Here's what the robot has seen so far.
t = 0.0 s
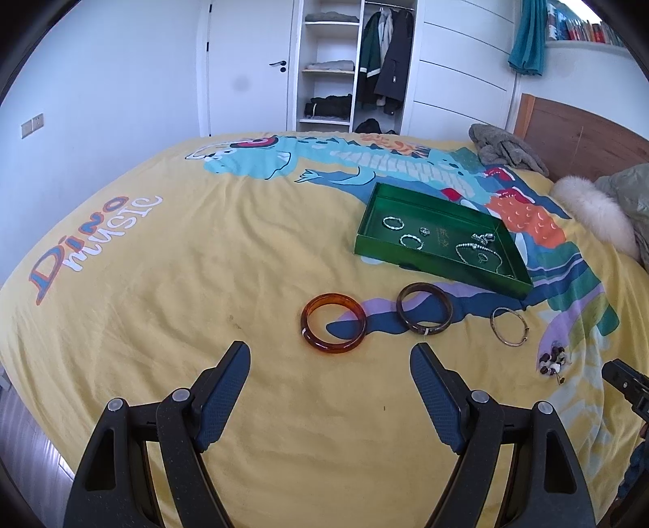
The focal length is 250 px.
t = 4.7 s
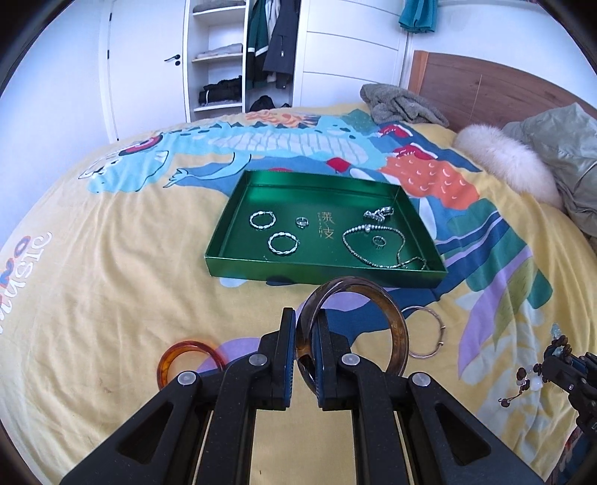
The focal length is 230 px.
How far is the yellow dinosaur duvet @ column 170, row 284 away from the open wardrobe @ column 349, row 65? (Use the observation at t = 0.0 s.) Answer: 1.745m.
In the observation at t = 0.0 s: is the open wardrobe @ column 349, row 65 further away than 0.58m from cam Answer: Yes.
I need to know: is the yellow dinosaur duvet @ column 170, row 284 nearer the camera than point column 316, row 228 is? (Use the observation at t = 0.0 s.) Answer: Yes.
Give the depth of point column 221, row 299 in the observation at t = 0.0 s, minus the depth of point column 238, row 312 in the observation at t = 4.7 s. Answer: 0.048m.
